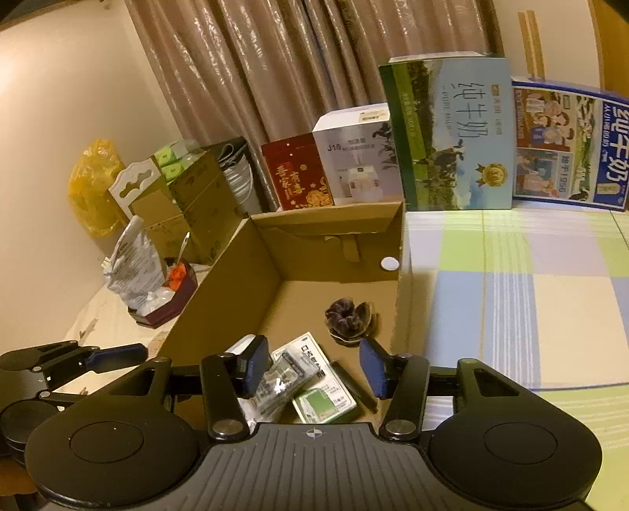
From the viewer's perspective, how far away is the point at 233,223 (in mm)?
1385

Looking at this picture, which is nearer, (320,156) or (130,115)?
(320,156)

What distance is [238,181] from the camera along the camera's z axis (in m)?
1.435

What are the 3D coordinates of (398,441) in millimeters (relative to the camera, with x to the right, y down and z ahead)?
(18, 36, 53)

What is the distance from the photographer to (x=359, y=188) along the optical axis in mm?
517

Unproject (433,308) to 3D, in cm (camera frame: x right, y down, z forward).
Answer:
(15.6, 4.8, 35.9)

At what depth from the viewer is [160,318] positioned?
941 millimetres

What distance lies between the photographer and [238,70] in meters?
1.232

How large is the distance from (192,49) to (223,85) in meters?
0.351

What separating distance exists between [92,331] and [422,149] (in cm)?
144.5

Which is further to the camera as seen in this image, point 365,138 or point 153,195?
point 153,195

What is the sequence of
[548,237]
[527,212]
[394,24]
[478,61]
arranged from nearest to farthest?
[478,61], [548,237], [527,212], [394,24]

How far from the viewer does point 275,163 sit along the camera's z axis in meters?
0.533

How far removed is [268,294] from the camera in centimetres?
44.4

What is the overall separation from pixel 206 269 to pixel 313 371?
3.049 ft

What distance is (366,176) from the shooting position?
1.625ft

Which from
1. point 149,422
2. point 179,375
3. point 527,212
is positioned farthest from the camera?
point 527,212

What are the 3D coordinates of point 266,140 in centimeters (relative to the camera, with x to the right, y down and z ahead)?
(-25.8, -72.6, 149.0)

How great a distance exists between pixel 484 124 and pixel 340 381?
421 millimetres

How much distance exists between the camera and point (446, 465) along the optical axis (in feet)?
0.140

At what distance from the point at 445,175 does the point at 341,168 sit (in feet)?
0.606

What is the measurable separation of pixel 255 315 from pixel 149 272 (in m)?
0.828

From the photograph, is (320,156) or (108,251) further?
(108,251)
